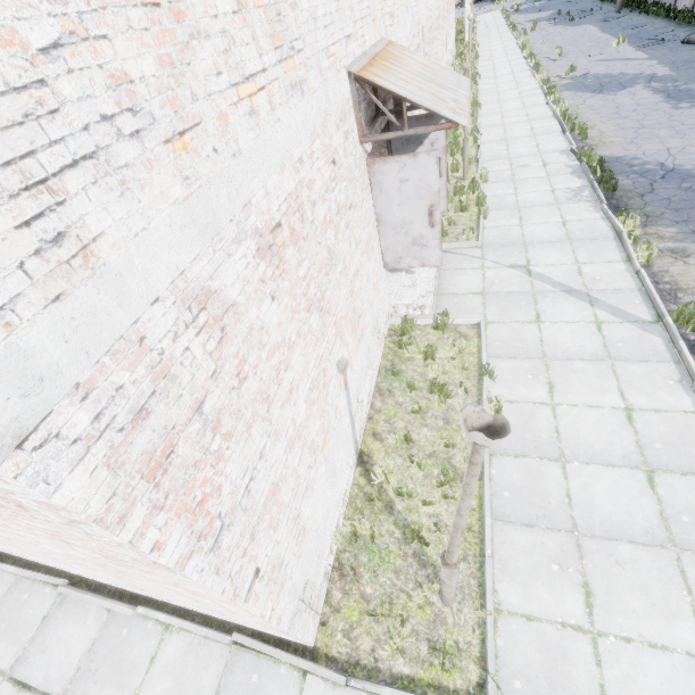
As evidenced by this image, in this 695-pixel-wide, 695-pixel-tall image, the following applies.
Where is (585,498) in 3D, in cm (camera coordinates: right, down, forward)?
(315, 201, 487)

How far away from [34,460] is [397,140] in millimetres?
8455

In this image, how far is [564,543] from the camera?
4.57 meters

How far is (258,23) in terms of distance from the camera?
2987 millimetres

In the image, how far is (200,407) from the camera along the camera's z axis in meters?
2.43

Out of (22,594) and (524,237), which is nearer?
(22,594)

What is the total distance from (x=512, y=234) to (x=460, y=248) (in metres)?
1.41

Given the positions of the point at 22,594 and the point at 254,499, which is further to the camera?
the point at 22,594

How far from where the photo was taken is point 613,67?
60.8 ft

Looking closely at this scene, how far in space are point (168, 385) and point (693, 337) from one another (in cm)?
812

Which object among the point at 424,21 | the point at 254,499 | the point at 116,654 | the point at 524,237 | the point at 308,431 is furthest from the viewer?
the point at 424,21

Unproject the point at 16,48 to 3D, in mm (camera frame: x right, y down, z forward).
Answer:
(-1290, -1165, 1398)

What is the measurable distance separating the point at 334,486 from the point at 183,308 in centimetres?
355

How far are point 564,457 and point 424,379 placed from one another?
2503 millimetres

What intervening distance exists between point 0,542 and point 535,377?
7966mm

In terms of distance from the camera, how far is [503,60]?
25.3 metres

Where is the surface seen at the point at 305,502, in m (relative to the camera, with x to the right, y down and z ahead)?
(-0.47, 1.72, 4.06)

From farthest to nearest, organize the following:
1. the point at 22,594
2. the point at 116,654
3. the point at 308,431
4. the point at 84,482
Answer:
the point at 22,594, the point at 116,654, the point at 308,431, the point at 84,482

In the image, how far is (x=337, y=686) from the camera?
13.1ft

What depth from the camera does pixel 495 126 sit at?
16.0 meters

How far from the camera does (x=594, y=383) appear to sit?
605 cm

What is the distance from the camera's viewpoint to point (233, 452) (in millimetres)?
2784

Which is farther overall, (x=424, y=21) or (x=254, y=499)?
(x=424, y=21)
